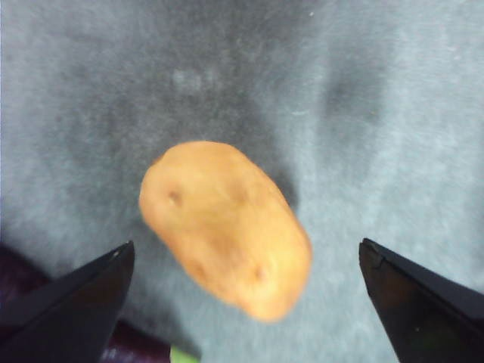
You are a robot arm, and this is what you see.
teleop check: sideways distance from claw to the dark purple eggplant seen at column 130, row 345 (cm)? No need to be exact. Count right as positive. -6
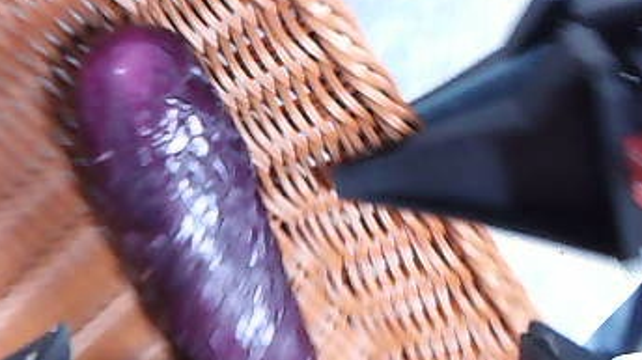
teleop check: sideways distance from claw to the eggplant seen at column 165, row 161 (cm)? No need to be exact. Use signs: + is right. -4
